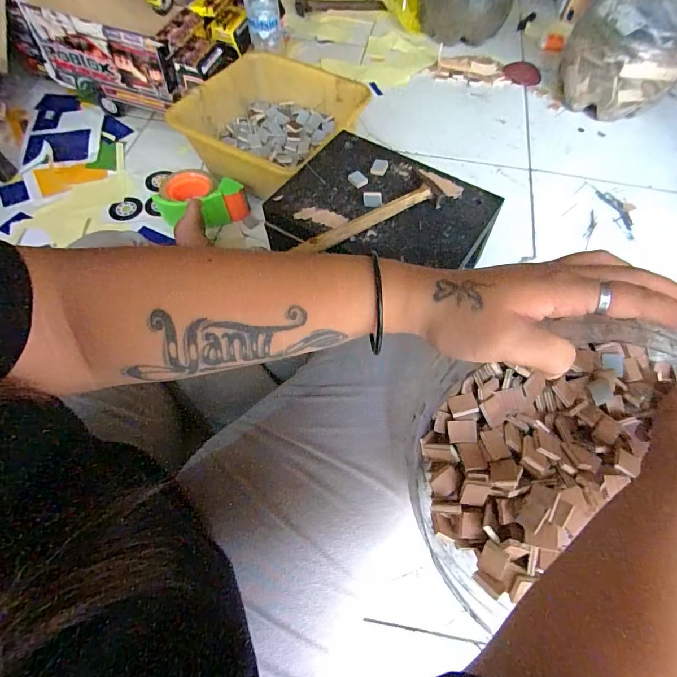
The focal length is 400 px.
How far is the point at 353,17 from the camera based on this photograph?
1.124m

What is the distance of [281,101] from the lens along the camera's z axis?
0.788 metres

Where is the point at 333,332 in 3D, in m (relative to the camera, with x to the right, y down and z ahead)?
(-0.002, -0.003, 0.234)

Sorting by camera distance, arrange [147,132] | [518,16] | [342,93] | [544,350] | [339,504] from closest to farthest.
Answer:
1. [544,350]
2. [339,504]
3. [342,93]
4. [147,132]
5. [518,16]

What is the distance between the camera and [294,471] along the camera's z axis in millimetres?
321

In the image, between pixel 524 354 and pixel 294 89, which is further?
pixel 294 89

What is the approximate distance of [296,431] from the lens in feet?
1.107

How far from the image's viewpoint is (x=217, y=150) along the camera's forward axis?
649 mm

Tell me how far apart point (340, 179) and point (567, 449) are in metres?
0.457

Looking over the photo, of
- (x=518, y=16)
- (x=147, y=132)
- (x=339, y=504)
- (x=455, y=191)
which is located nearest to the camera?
(x=339, y=504)

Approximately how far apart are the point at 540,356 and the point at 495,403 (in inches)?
6.91

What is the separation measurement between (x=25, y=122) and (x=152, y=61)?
1.136ft

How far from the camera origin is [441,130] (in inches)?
33.97

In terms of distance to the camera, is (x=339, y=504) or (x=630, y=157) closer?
(x=339, y=504)

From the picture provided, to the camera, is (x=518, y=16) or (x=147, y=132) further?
(x=518, y=16)

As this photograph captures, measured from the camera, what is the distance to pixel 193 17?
76.5 cm

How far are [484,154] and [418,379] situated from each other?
0.685 m

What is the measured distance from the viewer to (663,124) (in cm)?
87.6

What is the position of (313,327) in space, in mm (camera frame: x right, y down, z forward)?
(-13, -5, 230)

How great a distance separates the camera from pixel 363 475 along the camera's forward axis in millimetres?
320

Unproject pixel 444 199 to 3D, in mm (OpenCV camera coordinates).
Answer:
(151, -195, 561)

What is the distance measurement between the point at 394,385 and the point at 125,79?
817 millimetres

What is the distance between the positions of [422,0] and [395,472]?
118.0 centimetres
